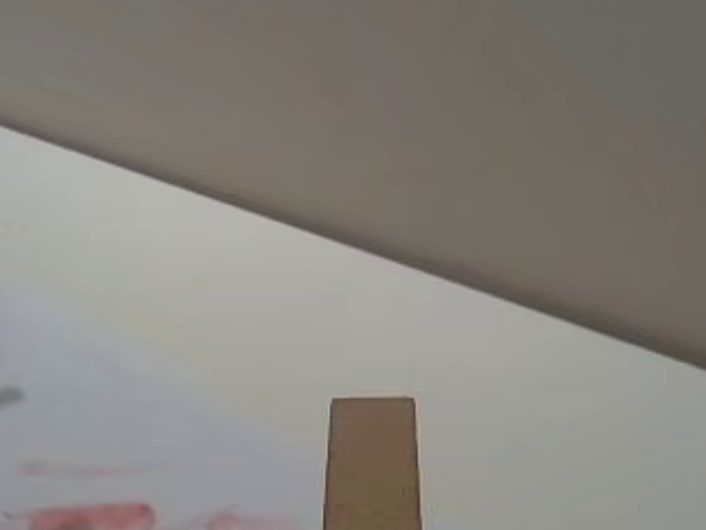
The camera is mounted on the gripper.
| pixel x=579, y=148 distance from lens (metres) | 0.401 |
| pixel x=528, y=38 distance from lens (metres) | 0.397 |
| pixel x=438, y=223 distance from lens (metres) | 0.452 |
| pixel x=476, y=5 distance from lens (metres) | 0.404 |
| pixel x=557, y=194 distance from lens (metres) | 0.414 |
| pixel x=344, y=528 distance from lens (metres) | 0.152 |
